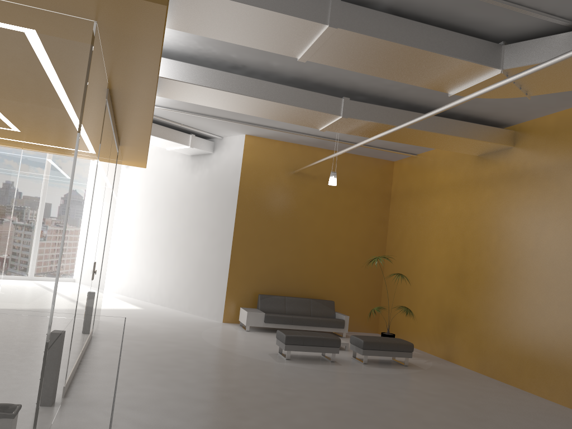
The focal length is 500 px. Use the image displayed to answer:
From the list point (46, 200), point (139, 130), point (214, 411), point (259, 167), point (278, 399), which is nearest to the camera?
point (46, 200)

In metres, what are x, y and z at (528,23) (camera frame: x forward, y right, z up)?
(5.38, 2.63, 2.08)

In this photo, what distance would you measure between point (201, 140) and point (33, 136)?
354 inches

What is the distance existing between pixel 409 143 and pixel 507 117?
1.70m

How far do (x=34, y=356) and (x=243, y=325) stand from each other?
824cm

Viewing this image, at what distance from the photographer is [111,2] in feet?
11.1

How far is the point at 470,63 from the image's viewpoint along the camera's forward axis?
5.65 metres

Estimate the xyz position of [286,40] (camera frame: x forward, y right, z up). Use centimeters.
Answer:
(558, 1, 196)

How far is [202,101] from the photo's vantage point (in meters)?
8.07

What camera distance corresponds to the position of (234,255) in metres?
11.7

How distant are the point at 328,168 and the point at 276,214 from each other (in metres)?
1.80

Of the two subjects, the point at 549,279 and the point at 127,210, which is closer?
the point at 549,279

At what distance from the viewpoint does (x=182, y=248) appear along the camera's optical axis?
13055 millimetres

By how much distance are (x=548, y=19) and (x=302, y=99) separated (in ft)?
11.7

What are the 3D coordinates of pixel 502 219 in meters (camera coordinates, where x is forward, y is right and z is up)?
(8.90, 3.89, -0.10)

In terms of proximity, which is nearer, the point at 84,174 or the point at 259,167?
the point at 84,174

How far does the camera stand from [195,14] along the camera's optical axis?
5.20 metres

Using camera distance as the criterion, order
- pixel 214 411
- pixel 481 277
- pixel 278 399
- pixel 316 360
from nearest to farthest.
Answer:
pixel 214 411
pixel 278 399
pixel 316 360
pixel 481 277

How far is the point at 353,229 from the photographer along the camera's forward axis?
12636mm

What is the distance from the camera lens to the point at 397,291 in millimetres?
12023

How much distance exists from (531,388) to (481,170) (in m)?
4.03

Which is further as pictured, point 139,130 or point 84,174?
point 139,130

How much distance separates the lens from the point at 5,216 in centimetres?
347
